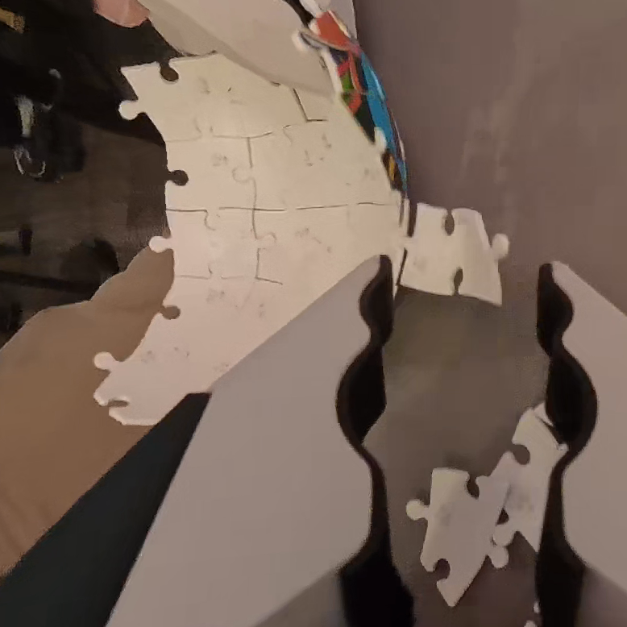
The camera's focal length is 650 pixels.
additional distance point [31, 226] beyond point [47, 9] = 49.0 cm
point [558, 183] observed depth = 16.8 cm
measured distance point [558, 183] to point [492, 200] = 2.1 cm
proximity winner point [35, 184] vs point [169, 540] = point [169, 540]
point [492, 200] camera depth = 18.3 cm
